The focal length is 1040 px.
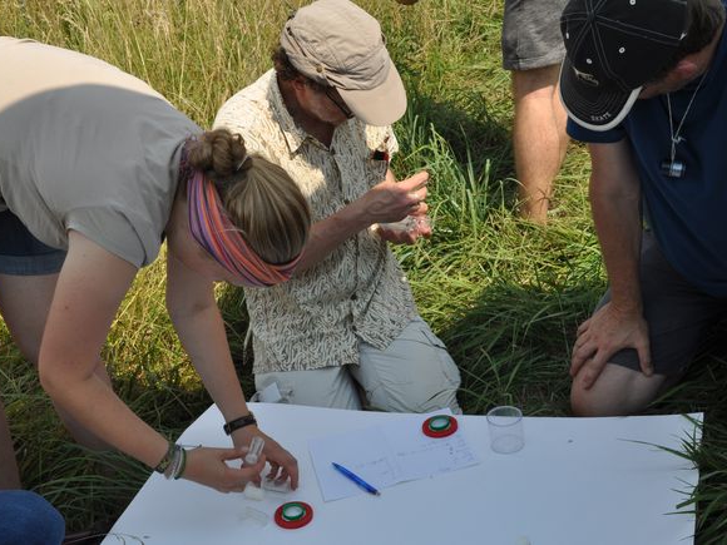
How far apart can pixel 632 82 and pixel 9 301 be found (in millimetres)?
1611

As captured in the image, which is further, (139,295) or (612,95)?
(139,295)

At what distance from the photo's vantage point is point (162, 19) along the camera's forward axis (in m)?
4.52

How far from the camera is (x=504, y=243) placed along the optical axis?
3.77m

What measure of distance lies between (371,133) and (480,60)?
2118 millimetres

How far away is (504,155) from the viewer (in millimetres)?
4322

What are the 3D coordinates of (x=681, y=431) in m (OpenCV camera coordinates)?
(0.74, 0.37, 2.44)

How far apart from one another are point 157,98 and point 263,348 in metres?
1.13

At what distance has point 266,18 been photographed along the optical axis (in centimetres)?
469

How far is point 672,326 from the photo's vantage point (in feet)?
9.30

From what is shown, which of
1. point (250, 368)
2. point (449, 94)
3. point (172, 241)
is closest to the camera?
point (172, 241)

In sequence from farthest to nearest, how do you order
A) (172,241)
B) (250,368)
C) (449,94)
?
(449,94)
(250,368)
(172,241)

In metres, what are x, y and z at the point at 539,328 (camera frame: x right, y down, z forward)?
(0.56, 0.18, 3.30)

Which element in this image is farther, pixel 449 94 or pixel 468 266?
pixel 449 94

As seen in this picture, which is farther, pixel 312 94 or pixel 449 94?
pixel 449 94

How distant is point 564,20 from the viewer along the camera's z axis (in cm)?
238

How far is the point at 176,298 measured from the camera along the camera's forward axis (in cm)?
239

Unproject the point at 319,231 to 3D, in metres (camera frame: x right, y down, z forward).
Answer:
(-0.12, -0.12, 2.88)

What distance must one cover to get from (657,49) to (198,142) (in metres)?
1.02

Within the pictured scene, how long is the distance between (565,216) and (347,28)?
4.93ft

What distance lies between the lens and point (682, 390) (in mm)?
2852

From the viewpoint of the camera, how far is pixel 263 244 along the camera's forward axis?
196 centimetres

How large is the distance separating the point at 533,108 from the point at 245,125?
1.44 metres
